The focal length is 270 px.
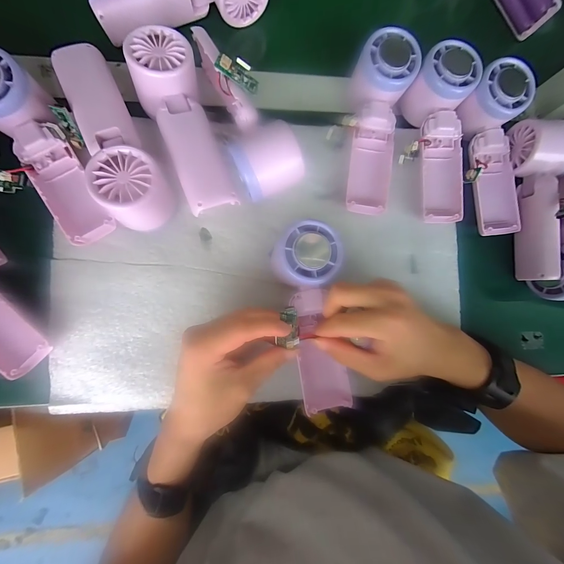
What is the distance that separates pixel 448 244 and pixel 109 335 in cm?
35.5

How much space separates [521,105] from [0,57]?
458 millimetres

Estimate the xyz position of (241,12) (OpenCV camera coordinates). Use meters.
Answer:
(-0.043, -0.281, 0.281)

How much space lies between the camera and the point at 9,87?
21.5 centimetres

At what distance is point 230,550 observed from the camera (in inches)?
9.18

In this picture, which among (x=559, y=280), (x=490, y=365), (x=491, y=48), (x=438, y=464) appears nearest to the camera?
(x=490, y=365)

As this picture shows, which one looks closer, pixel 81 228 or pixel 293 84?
pixel 81 228

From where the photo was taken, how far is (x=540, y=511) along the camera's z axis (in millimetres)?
242

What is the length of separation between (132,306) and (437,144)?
0.346 meters

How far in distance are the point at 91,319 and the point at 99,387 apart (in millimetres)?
64

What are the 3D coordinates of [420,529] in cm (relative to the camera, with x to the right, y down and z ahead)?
(11.1, 19.8, 21.6)

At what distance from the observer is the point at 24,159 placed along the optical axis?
23.5 centimetres

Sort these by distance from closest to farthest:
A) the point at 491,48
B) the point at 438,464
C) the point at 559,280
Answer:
the point at 559,280 < the point at 438,464 < the point at 491,48

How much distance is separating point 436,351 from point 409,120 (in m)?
0.245

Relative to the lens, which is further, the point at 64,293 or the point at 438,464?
the point at 438,464

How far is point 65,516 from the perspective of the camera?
900 mm

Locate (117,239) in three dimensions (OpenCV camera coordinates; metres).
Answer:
(-0.155, -0.040, 0.254)

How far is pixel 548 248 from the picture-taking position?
0.270m

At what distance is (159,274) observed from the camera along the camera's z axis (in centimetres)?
25.9

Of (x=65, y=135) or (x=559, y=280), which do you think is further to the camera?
(x=559, y=280)

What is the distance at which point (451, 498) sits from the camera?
0.810ft

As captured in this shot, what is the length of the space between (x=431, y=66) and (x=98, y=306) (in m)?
0.384

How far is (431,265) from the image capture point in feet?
0.940
